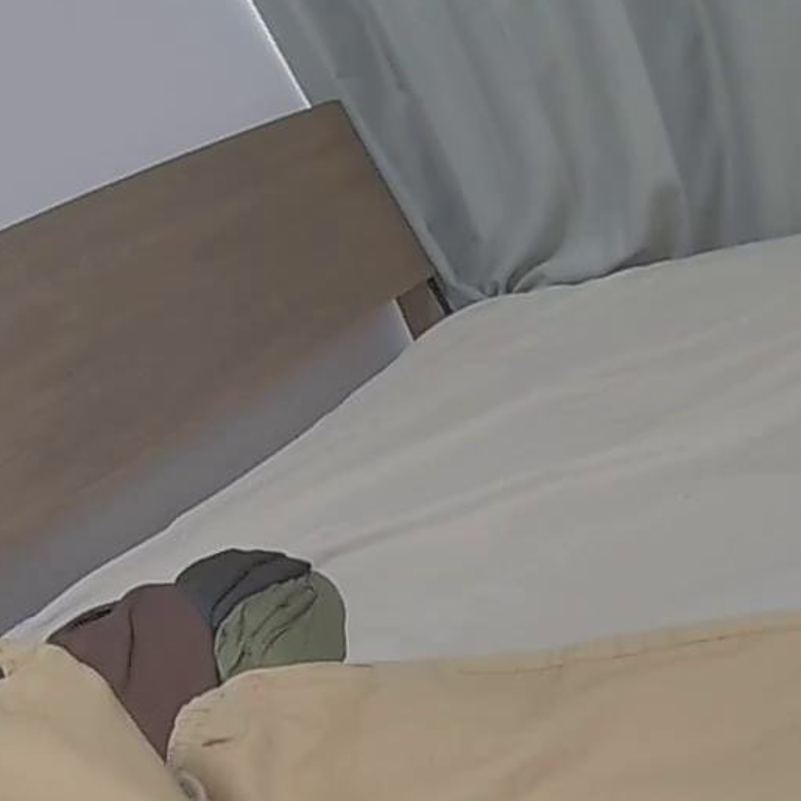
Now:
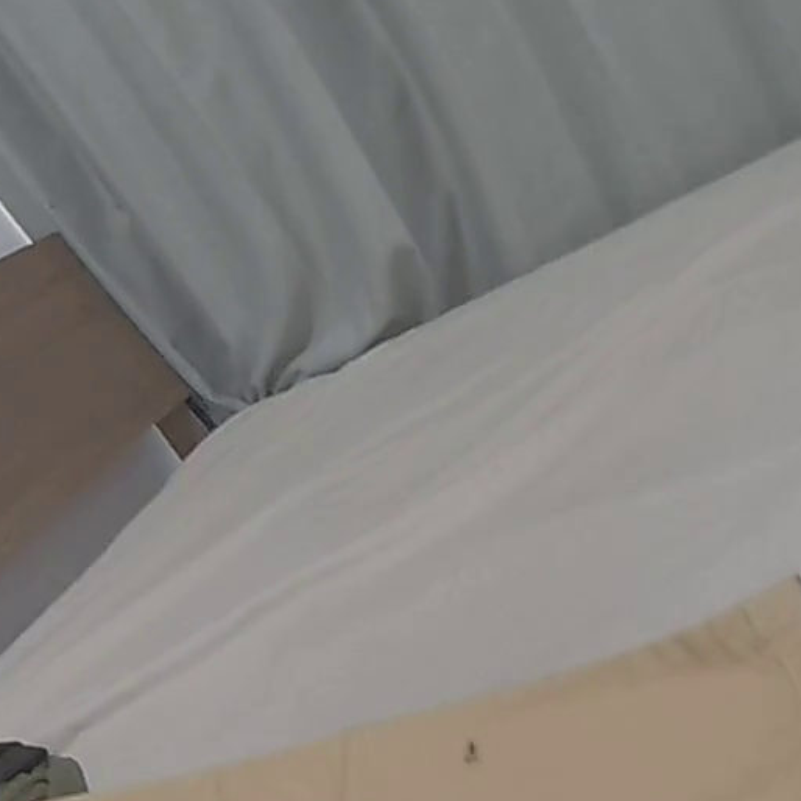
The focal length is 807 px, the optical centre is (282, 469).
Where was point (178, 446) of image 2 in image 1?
[413, 321]
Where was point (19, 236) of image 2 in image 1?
[301, 97]
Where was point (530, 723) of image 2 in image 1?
[735, 617]
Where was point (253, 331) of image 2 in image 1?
[506, 230]
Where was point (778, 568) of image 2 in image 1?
out of view
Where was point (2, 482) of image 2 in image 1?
[257, 324]
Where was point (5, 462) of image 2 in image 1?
[263, 306]
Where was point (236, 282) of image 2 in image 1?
[500, 181]
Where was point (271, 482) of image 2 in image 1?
[514, 377]
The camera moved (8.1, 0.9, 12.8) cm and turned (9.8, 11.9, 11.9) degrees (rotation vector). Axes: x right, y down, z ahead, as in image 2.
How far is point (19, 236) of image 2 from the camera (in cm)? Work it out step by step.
In image 1: (301, 97)
Lens distortion: too large to triangulate
Depth by eye ≈ 142.0 cm
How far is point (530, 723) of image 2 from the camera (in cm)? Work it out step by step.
In image 1: (735, 617)
Lens distortion: too large to triangulate
Depth by eye ≈ 29.5 cm
